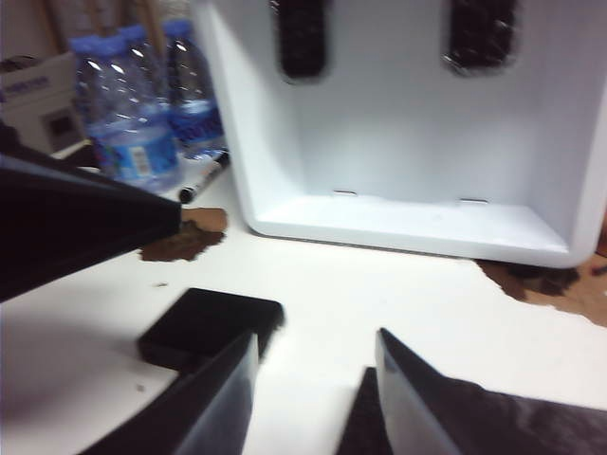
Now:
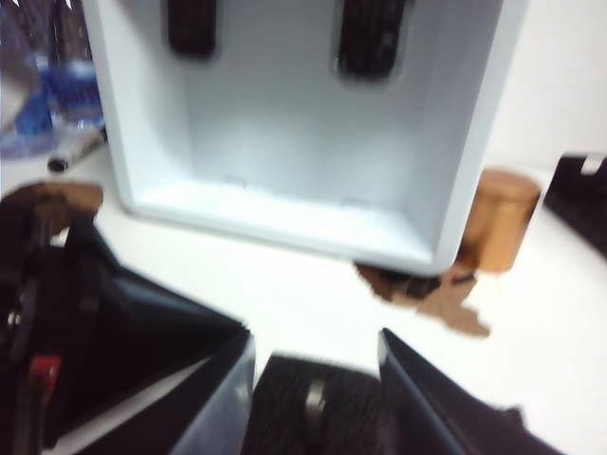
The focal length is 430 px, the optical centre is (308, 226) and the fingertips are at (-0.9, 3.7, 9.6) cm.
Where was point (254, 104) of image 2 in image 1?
[363, 113]
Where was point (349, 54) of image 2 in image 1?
[461, 44]
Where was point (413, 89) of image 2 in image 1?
[533, 72]
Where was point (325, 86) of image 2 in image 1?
[436, 83]
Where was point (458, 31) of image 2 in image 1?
[579, 3]
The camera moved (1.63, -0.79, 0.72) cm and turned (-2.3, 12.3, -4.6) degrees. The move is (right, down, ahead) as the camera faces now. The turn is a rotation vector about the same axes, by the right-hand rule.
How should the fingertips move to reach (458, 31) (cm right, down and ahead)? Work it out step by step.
In image 1: (579, 3)
Lens distortion: small
Corrected for the turn = (579, 3) rotated by (2.3, -12.3, 4.6) degrees = (483, 23)
Parallax in x = 483 - 458 = 25 px
Pixels from centre = 483 - 308 = 175 px
Depth = (focal length × move right - pixels from centre × move ahead) / parallax = (430 × 1.63 - 175 × 0.72) / 25 = (700.9 - 126) / 25 = 574.9 / 25 = 23.0 cm
Right of the camera ≈ 7.9 cm
Down from the camera ≈ -10.3 cm
Offset = (right, down, depth) - fingertips = (7.9, -10.3, 23.0) - (-0.9, 3.7, 9.6) = (8.8, -14.0, 13.4) cm
Between the fingers? no
